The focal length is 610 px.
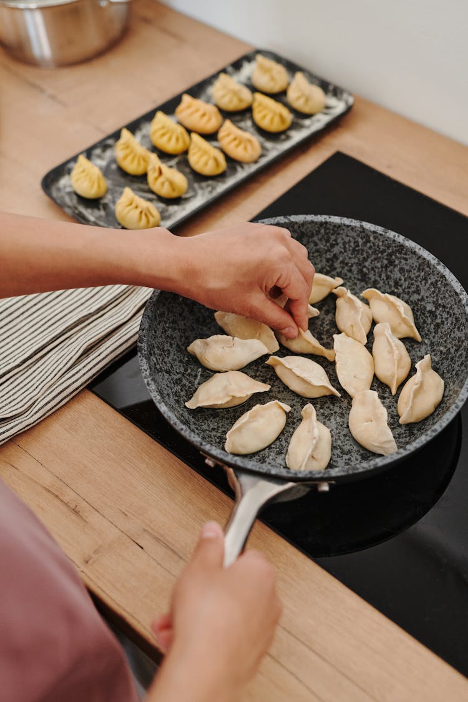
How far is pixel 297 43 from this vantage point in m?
1.19

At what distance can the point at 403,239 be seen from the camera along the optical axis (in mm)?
779

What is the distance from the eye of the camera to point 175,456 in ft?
2.31

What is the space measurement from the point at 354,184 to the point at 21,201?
550 millimetres

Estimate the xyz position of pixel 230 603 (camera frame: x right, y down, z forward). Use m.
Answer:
(0.00, 0.18, 0.44)

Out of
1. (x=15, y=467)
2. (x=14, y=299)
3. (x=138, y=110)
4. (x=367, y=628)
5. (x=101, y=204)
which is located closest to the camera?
(x=367, y=628)

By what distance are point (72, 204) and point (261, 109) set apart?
38 cm

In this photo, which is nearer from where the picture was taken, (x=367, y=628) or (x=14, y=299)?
(x=367, y=628)

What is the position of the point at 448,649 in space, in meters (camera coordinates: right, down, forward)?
(0.20, 0.27, 0.56)

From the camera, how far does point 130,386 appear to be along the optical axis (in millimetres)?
773

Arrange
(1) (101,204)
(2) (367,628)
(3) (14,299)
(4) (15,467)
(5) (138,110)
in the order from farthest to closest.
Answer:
(5) (138,110) > (1) (101,204) > (3) (14,299) > (4) (15,467) > (2) (367,628)

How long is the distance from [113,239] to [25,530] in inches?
12.2

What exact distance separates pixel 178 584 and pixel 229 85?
931mm

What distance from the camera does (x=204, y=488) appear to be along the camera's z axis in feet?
2.23

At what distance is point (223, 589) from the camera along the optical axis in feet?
1.45

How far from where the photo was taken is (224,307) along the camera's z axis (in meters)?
0.70

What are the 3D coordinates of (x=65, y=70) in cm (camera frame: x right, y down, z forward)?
(-34, -57, 124)

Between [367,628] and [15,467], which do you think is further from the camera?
[15,467]

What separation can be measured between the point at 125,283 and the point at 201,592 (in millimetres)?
357

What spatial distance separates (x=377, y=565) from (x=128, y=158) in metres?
0.75

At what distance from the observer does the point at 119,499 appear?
671 mm

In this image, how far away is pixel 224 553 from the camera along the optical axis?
48 centimetres

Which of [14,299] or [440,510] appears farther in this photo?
[14,299]
